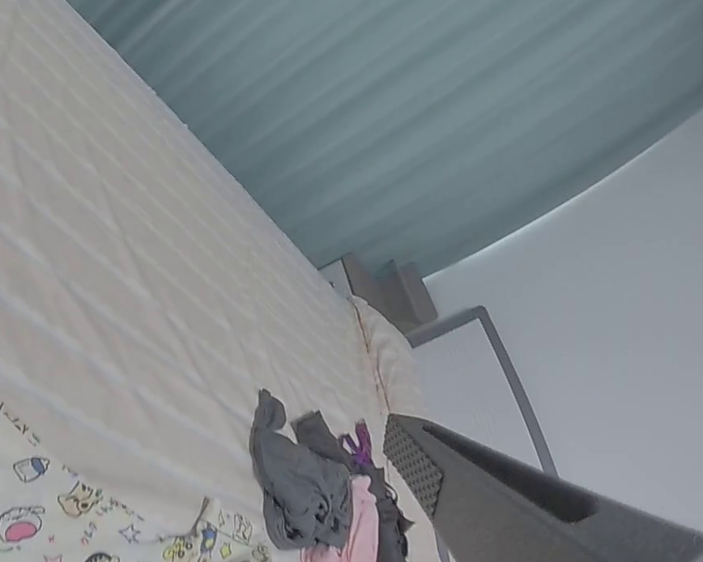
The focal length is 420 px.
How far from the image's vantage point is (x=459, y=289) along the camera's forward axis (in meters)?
2.077

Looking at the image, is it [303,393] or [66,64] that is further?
[303,393]

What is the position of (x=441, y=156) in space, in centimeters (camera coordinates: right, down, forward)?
(37.5, -47.7, 169.5)

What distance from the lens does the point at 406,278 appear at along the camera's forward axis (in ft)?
6.987

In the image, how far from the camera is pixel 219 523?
0.518m

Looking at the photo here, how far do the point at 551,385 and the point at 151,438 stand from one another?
1560mm

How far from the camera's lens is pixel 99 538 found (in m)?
0.347

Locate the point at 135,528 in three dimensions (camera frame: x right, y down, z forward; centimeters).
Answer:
(-21.3, 28.8, 39.7)

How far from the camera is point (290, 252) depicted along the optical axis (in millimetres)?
1357

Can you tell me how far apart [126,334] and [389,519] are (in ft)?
2.287

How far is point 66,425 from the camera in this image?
36.5 cm

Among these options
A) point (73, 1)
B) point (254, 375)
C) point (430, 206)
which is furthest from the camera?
point (430, 206)

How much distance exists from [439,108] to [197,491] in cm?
146.6

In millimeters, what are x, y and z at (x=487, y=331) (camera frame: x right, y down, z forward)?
(579, 216, 1875)

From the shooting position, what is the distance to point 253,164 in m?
1.513

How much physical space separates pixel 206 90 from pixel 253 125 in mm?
216

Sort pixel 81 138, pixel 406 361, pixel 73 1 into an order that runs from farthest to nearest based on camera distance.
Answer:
pixel 406 361 → pixel 73 1 → pixel 81 138

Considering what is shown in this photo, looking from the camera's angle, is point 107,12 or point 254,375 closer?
point 254,375

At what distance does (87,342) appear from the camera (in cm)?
43.8

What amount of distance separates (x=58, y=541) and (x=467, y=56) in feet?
5.454

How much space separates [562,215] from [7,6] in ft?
7.358

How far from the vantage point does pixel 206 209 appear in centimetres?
91.1

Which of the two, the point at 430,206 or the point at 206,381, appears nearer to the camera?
the point at 206,381
